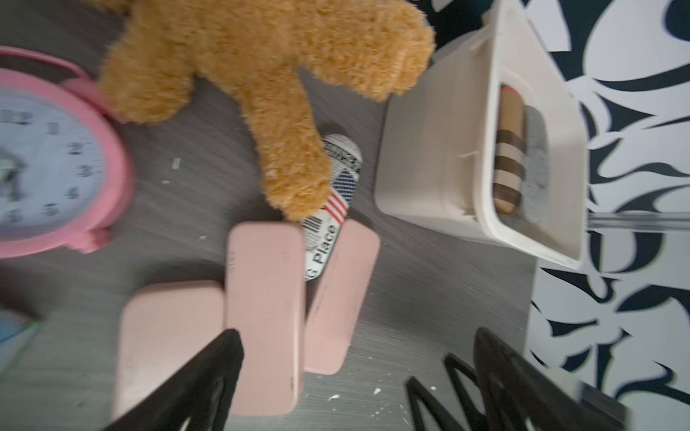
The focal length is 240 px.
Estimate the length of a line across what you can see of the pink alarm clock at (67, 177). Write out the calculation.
Actual span ≈ 12.8 cm
Edge pixels: (67, 61), (67, 245)
Span in pixels = 245 - 61 = 184 px
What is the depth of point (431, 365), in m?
0.416
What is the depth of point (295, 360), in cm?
21.7
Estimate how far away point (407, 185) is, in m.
0.293
